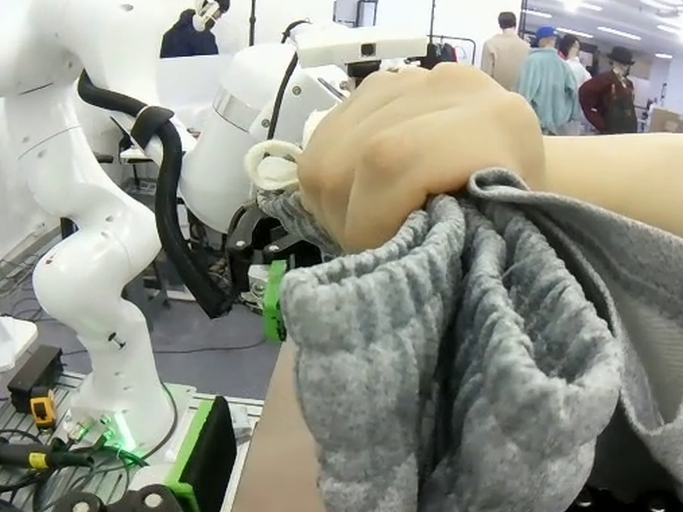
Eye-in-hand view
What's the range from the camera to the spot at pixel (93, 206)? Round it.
Roughly 64 centimetres.
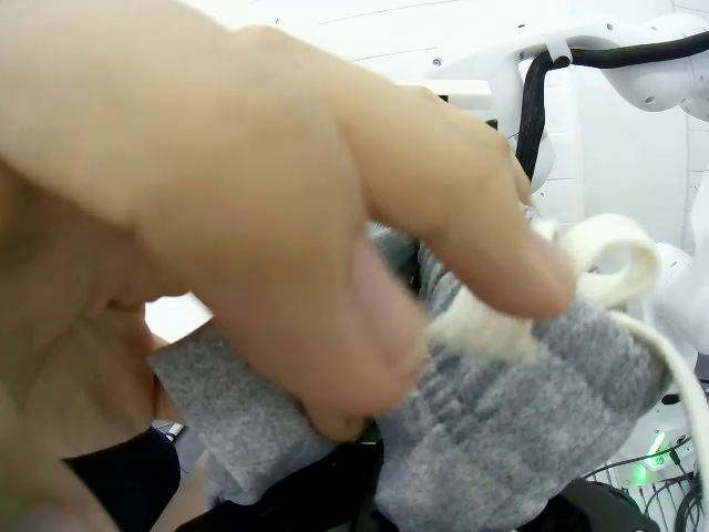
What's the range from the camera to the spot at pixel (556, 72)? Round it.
Roughly 135 centimetres.
